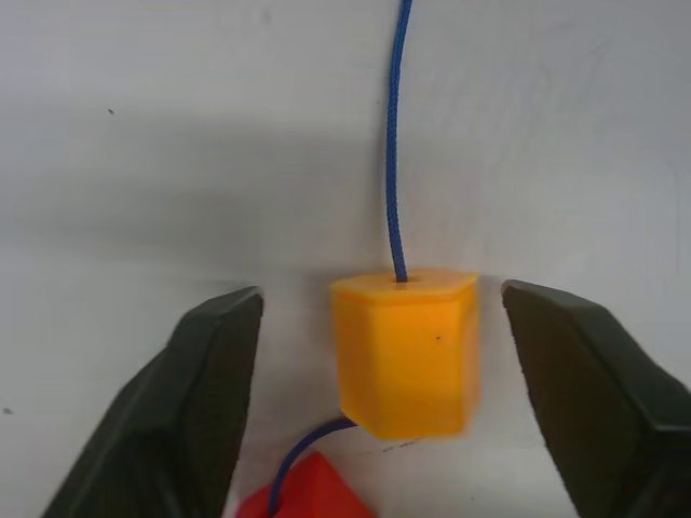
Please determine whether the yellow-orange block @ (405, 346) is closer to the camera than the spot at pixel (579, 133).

yes

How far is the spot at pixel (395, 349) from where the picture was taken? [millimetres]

approx. 82 mm

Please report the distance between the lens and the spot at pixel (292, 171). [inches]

approx. 4.1 in

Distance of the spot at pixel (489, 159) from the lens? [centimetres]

approx. 10.5 cm

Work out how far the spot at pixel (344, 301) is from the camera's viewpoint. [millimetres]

approx. 89 mm

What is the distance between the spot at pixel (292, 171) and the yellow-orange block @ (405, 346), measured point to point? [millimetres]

approx. 50 mm

